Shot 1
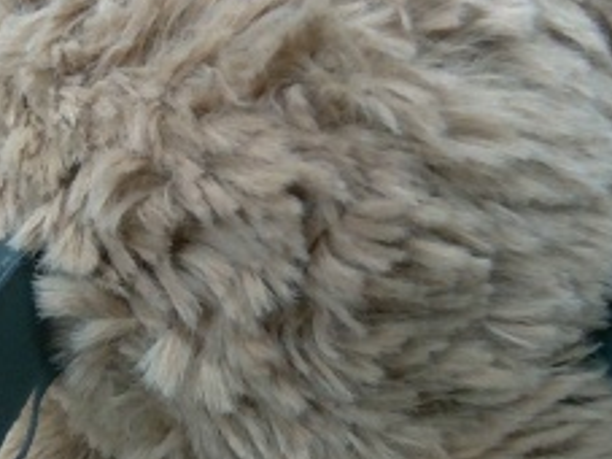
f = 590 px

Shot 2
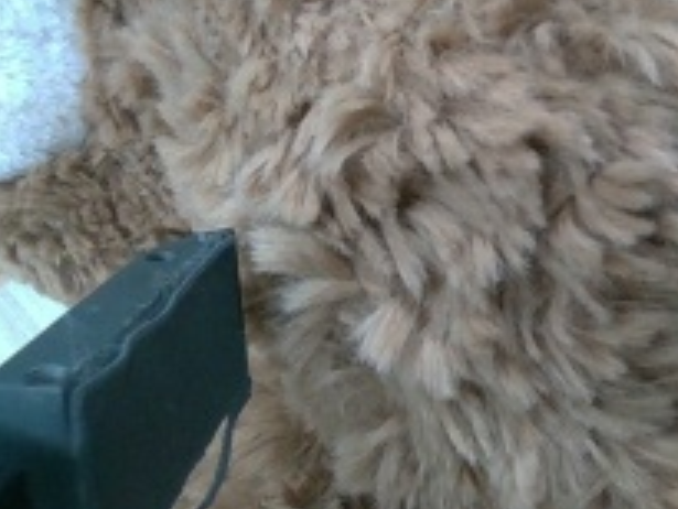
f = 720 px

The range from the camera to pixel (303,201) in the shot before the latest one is 8 centimetres.
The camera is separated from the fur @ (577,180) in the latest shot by 7 centimetres.
